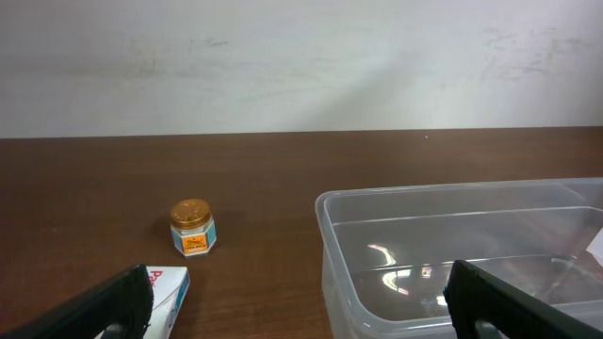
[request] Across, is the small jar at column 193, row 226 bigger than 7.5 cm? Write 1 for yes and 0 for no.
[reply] 0
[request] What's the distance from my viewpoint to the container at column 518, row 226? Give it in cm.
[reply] 33.0 cm
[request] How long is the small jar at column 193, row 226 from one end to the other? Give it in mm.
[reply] 59 mm
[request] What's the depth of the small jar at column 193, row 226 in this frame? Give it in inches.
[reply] 12.0 in
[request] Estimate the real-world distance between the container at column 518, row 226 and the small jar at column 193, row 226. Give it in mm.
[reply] 345 mm
